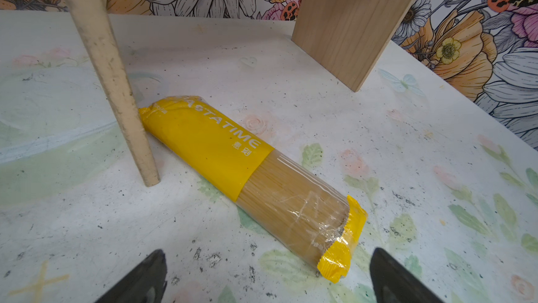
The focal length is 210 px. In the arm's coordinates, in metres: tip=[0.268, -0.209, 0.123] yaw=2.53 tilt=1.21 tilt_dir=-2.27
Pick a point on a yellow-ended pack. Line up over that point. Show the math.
Yellow-ended pack: at (316, 220)
Where the gripper would land: (240, 301)
Offset right in the picture ≈ 0.064 m
Offset up in the picture ≈ 0.055 m
Picture right, in the arm's axes = (cos(yaw), sin(yaw)) = (cos(2.53), sin(2.53)) = (-0.819, 0.574)
Picture up, in the arm's axes = (-sin(yaw), cos(yaw)) = (-0.574, -0.819)
Move = offset right × picture right + offset up × picture up = 0.064 × (-0.819, 0.574) + 0.055 × (-0.574, -0.819) = (-0.084, -0.008) m
New position = tip + move = (0.268, -0.209) + (-0.084, -0.008) = (0.184, -0.217) m
Distance to move = √((-0.084)² + (-0.008)²) = 0.084 m
Lined up already (within 0.02 m)? 0.084 ≥ 0.02, so no
